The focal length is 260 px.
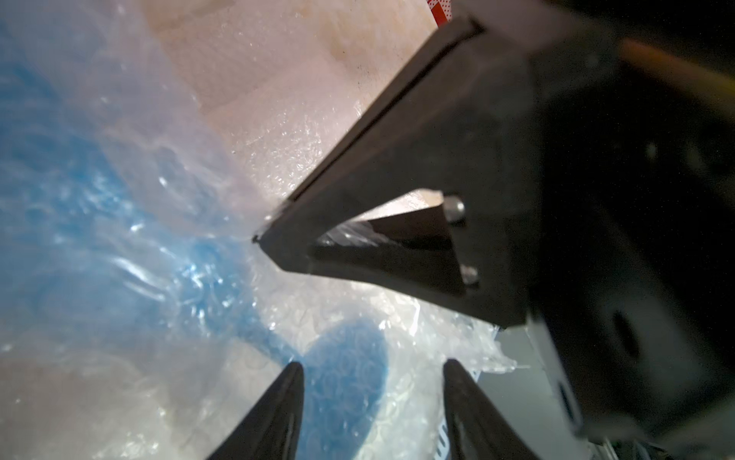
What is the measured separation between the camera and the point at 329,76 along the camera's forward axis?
31.1 cm

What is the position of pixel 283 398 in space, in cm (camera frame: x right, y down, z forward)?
(-2.6, 4.7, 7.6)

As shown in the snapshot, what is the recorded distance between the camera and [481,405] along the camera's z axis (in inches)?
2.81

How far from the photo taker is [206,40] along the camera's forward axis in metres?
0.23

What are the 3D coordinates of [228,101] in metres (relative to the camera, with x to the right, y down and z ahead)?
(-0.123, -0.101, 0.222)

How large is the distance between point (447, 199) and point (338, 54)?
0.34 metres

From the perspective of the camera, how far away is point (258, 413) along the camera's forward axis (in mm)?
68

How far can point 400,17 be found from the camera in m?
0.44

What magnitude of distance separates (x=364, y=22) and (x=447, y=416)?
44.9 cm

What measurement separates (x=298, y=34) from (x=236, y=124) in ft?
0.48

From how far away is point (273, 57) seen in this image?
0.868 feet

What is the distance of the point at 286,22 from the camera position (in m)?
0.29

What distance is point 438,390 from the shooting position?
0.25 meters

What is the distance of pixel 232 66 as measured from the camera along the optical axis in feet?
0.77

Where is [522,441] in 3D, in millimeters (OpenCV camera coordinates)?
(36, 48, 62)
